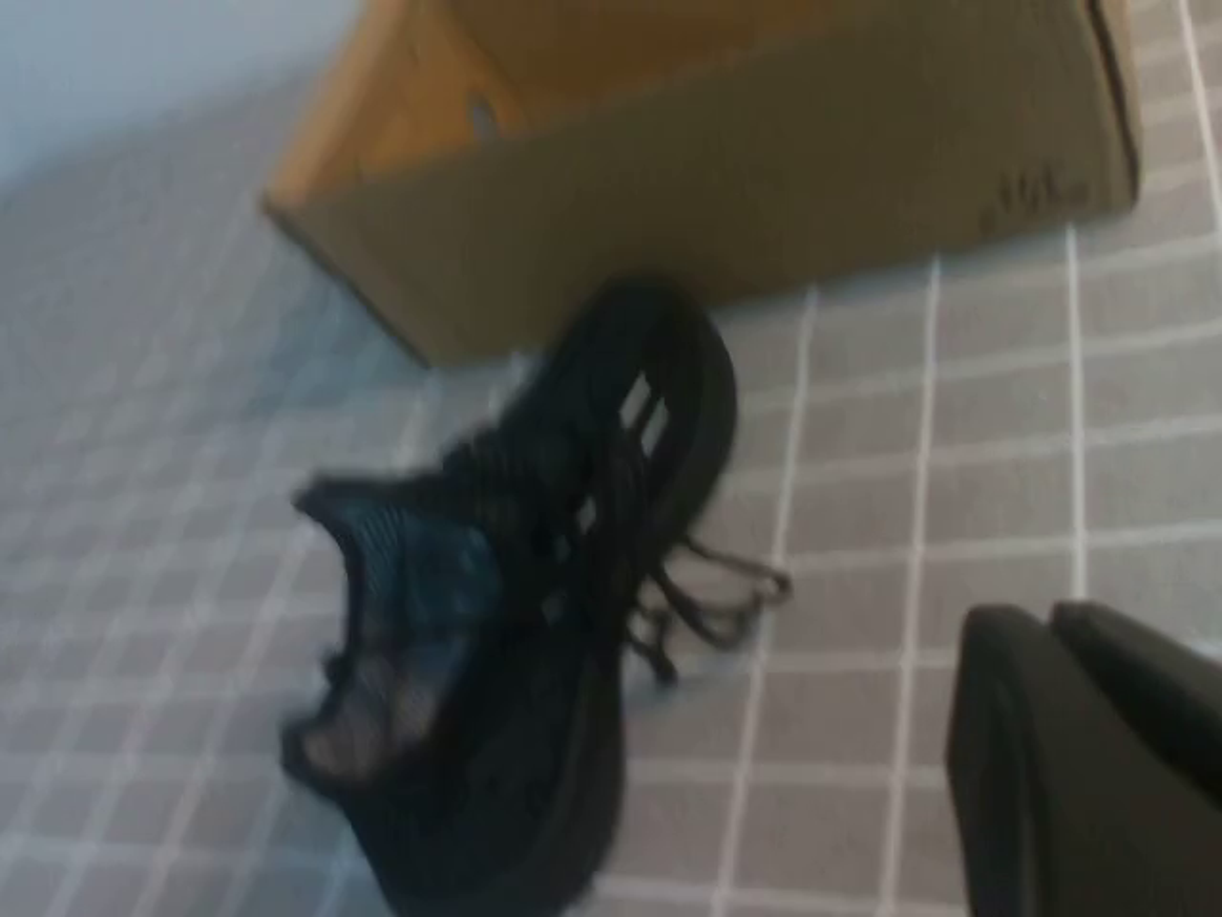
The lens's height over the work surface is 31.1 cm.
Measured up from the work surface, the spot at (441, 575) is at 5.3 cm.
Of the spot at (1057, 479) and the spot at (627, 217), the spot at (1057, 479) is lower.
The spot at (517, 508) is 5.2 cm above the work surface.
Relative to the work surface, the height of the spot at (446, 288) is 4.9 cm.
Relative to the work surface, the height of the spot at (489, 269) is 5.4 cm.
